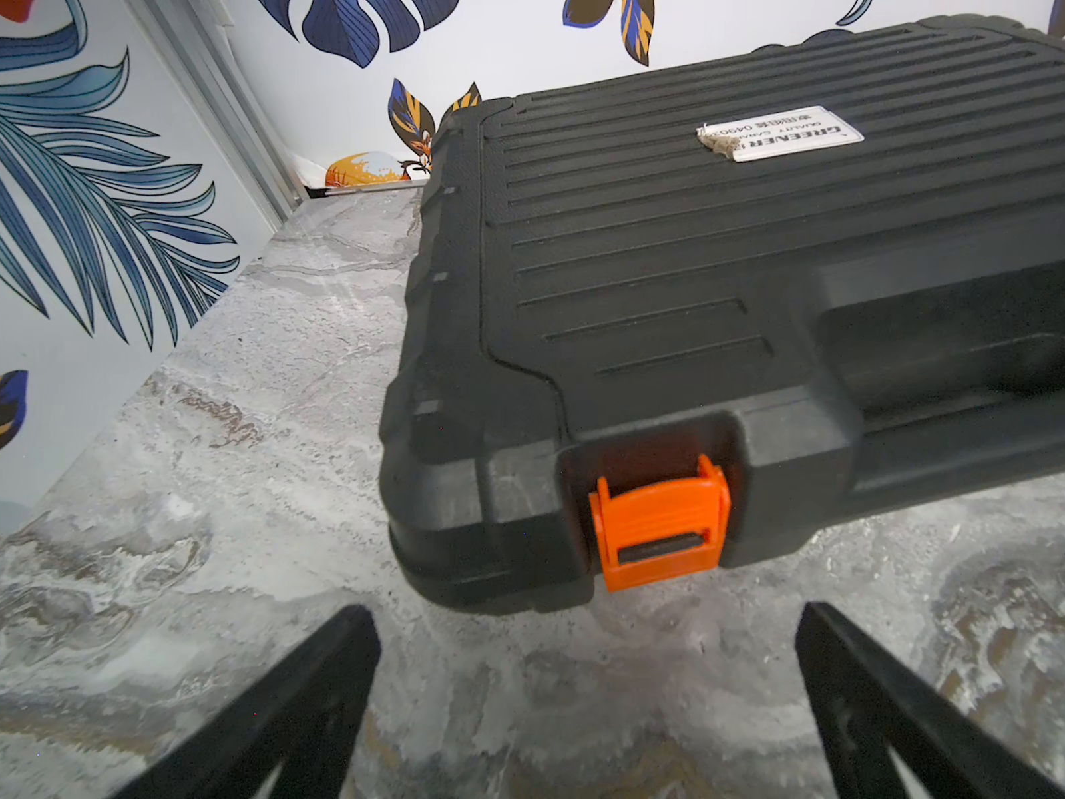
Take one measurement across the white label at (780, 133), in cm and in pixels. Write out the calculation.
Physical size: about 6.7 cm
Edge pixels: (706, 146), (846, 122)
Size in the image = sqrt((846 - 706)^2 + (146 - 122)^2) = 142 px
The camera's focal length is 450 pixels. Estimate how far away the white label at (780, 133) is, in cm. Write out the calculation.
Depth = focal length * physical size / size in the image = 450 * 6.7 / 142 = 21.2 cm
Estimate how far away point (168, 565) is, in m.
0.185
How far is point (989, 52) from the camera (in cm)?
23.9
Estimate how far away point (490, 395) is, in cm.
11.7
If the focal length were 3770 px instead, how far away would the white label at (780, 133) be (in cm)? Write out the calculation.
Depth = focal length * physical size / size in the image = 3770 * 6.7 / 142 = 177.9 cm
